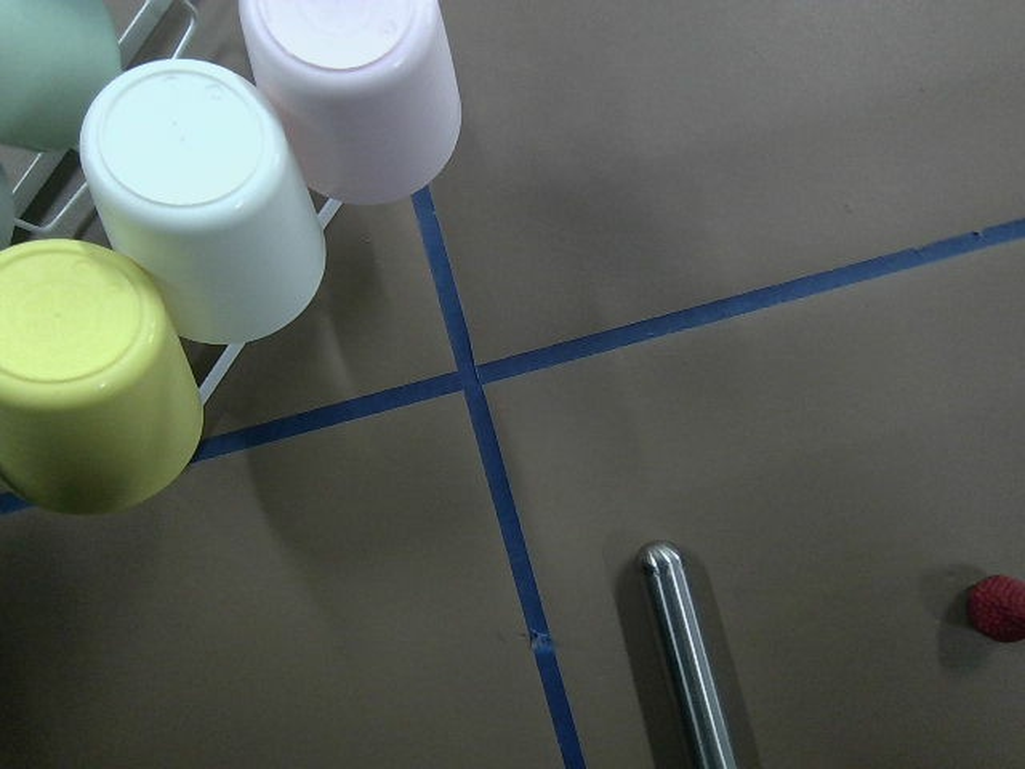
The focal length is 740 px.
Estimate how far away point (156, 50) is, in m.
0.363
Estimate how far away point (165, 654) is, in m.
0.362
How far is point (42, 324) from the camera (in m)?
0.214
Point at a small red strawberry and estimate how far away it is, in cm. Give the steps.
Position in the image: (996, 607)
Edges: (995, 575), (995, 640)
Apparent size = 640 − 575 = 65 px
Physical size ≈ 3.0 cm
Distance = focal length × physical size / apparent size = 740 × 3.0 / 65 = 34.2 cm
